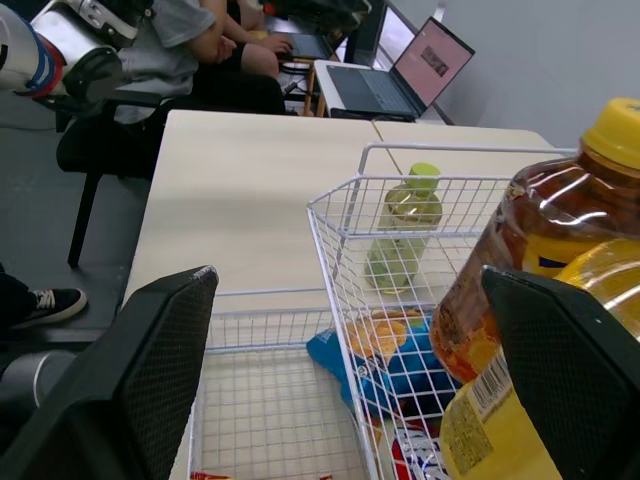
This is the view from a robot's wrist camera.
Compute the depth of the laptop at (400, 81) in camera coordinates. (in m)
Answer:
Its depth is about 1.195 m.
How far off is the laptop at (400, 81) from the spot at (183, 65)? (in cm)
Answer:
Straight line: 63.7 cm.
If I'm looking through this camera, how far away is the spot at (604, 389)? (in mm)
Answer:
About 61 mm from the camera.
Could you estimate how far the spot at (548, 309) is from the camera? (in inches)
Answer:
Approximately 3.0 in.
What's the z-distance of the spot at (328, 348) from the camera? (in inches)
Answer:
Its depth is about 14.2 in.
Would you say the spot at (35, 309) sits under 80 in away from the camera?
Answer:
Yes
